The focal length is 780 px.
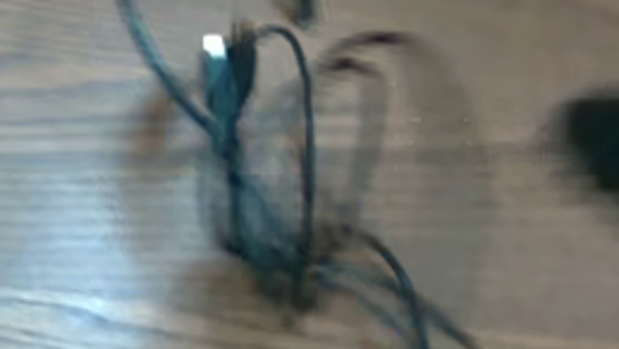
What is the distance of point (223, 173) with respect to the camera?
0.409 m

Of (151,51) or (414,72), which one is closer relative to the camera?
(151,51)

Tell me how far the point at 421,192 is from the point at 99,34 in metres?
0.200

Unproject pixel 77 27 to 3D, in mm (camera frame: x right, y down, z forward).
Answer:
(-121, -77, 391)

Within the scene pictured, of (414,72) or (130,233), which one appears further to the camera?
(414,72)

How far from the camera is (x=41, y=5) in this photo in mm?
385

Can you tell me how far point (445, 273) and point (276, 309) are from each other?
10.4cm

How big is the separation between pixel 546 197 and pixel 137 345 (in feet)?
0.856

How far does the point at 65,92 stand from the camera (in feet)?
1.252

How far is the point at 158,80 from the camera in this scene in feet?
1.327

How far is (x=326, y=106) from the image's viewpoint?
0.444 metres

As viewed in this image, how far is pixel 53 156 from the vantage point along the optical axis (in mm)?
372

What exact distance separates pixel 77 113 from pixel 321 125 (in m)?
0.136

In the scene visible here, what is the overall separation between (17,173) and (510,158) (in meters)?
0.287

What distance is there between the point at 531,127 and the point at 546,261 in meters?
0.080

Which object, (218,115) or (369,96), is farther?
(369,96)

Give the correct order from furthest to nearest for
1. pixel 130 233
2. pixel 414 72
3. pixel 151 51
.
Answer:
pixel 414 72
pixel 151 51
pixel 130 233

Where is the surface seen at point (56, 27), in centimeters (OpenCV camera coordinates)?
(-13.1, -7.7, 38.6)

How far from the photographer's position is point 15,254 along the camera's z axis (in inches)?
13.99

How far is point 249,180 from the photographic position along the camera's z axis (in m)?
0.415

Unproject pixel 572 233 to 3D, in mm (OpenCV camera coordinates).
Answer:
(152, 34, 495)

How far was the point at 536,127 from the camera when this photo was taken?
501mm

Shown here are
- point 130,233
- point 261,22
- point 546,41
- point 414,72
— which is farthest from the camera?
point 546,41
